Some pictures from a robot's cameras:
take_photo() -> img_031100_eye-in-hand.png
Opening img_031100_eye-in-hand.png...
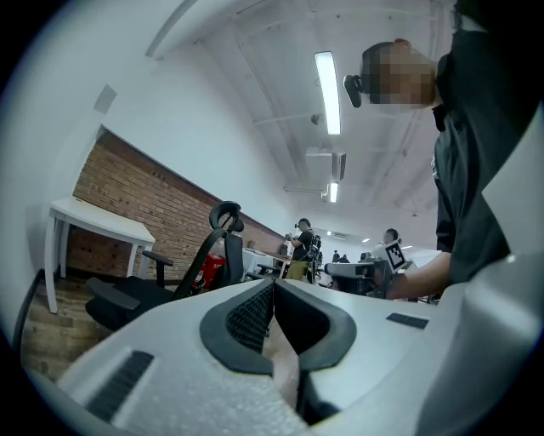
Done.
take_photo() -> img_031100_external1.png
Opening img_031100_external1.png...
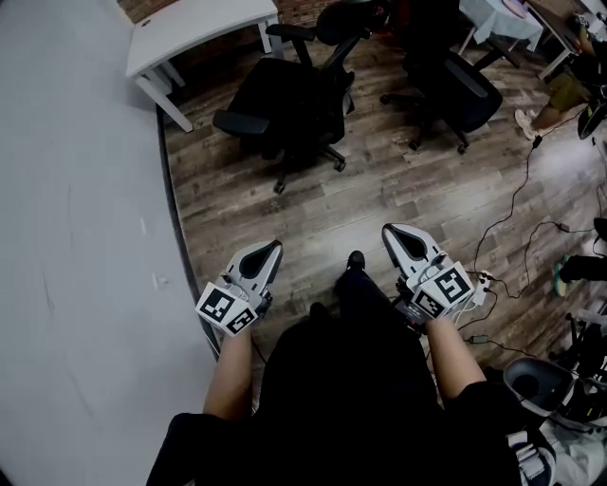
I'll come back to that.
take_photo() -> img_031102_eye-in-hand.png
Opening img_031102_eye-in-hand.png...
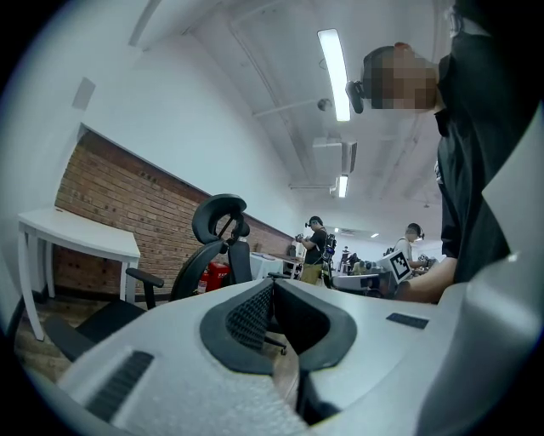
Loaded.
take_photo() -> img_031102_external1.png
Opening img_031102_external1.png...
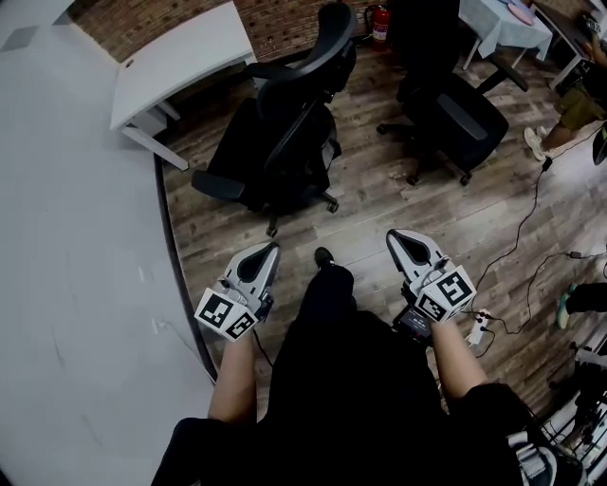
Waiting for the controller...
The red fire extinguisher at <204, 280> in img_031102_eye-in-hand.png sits 1.5 meters from the camera.
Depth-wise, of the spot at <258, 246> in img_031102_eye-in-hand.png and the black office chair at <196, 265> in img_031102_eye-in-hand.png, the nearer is the black office chair at <196, 265> in img_031102_eye-in-hand.png.
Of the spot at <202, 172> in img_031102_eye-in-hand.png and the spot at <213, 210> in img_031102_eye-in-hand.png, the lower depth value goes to the spot at <213, 210> in img_031102_eye-in-hand.png.
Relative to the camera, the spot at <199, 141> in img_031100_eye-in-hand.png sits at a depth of 1.4 meters.
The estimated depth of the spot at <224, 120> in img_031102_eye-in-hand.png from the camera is 1.6 meters.
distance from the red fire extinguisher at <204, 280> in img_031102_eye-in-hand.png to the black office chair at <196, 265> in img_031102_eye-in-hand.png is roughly 1.7 meters
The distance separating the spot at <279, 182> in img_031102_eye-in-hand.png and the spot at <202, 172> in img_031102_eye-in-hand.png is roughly 2.1 meters.
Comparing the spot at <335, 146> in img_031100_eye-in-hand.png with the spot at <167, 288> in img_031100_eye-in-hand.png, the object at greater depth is the spot at <335, 146> in img_031100_eye-in-hand.png.
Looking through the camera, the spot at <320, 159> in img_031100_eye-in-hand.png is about 2.4 meters away.
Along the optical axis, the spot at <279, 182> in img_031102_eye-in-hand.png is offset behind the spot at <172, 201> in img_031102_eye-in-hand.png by 2.0 meters.
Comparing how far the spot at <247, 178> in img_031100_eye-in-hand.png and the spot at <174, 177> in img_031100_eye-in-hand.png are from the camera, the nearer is the spot at <174, 177> in img_031100_eye-in-hand.png.
